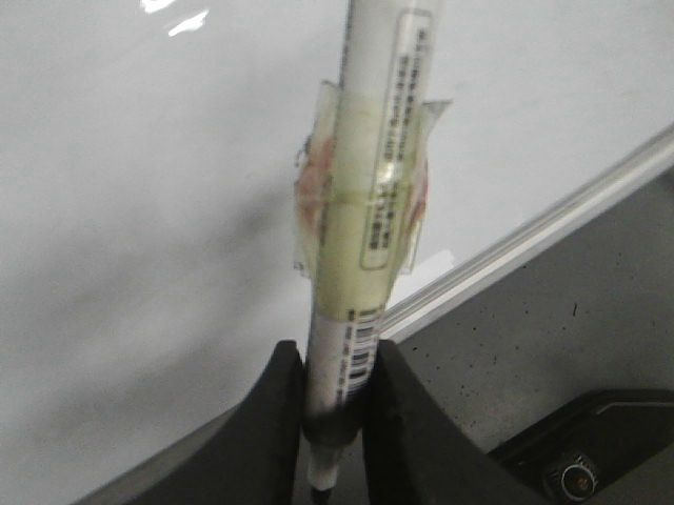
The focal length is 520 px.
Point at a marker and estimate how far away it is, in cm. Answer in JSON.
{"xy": [361, 184], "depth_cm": 8.0}
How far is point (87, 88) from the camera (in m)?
0.15
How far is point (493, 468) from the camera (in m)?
0.07
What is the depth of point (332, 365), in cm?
9.5
